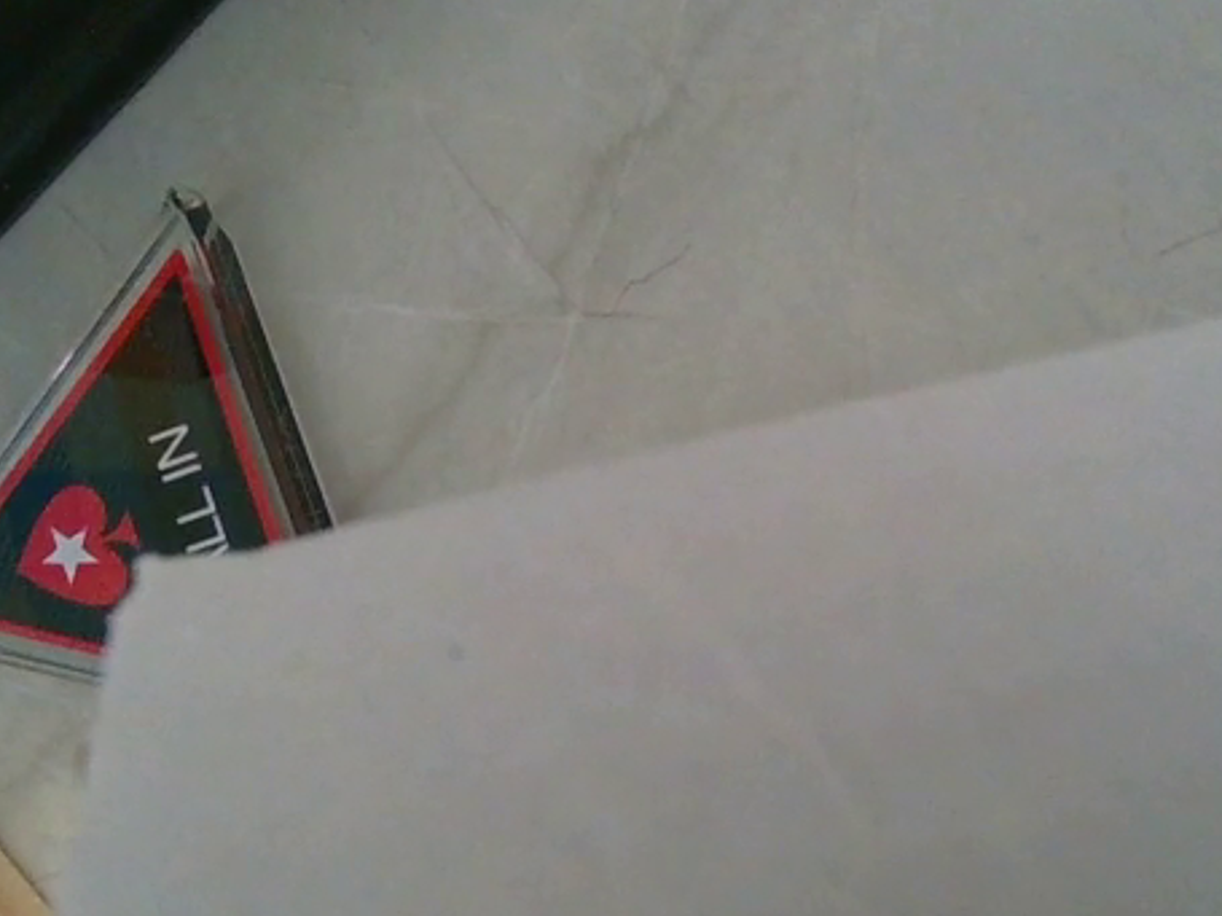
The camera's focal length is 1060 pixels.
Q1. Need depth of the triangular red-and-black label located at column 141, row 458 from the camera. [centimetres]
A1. Depth: 12.7 centimetres.

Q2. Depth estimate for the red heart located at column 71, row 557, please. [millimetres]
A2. Roughly 130 millimetres from the viewpoint.

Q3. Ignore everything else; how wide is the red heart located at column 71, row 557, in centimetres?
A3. Maybe 1.3 centimetres.

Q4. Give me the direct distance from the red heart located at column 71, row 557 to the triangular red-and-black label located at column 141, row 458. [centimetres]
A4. 1.6 centimetres or so.

